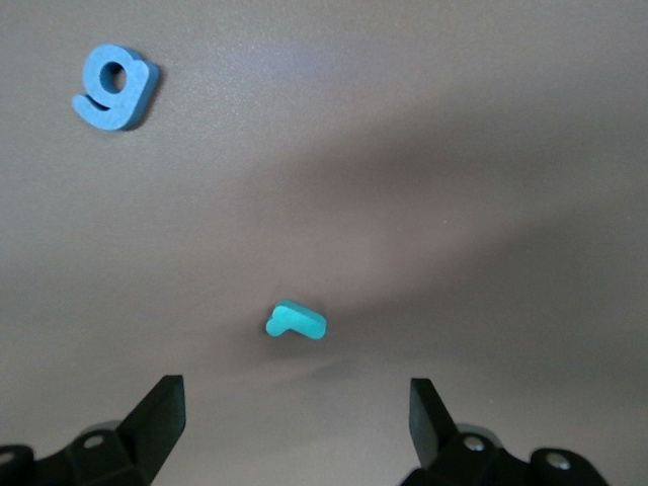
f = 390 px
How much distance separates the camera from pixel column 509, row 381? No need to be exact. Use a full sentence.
The camera depth at pixel column 509, row 381 is 192mm.
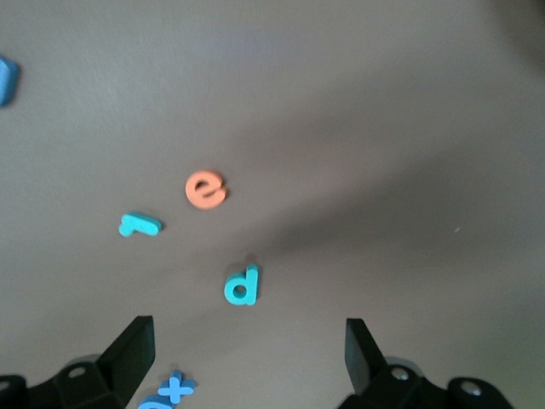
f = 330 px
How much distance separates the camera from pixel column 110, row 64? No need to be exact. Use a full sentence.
The camera depth at pixel column 110, row 64 is 203mm.
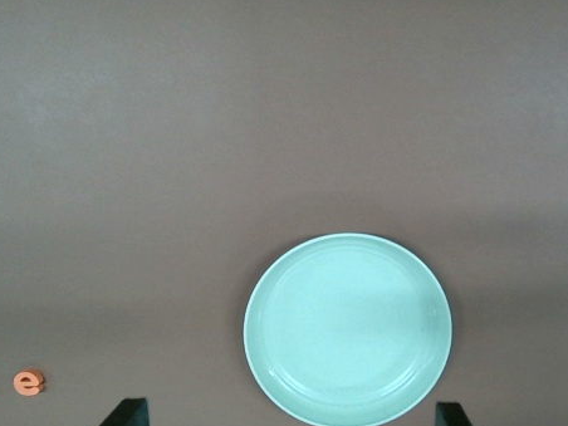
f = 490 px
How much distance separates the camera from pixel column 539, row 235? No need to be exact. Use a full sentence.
The camera depth at pixel column 539, row 235 is 451mm.
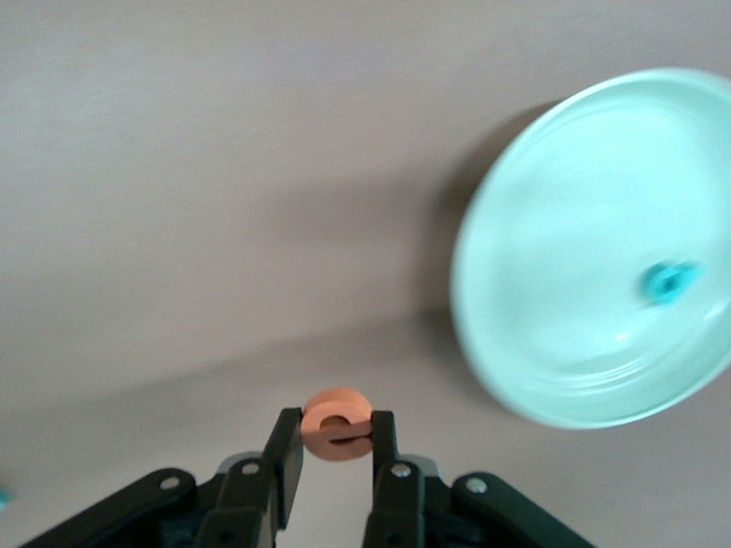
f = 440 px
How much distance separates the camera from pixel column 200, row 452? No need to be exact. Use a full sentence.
The camera depth at pixel column 200, row 452 is 259mm.
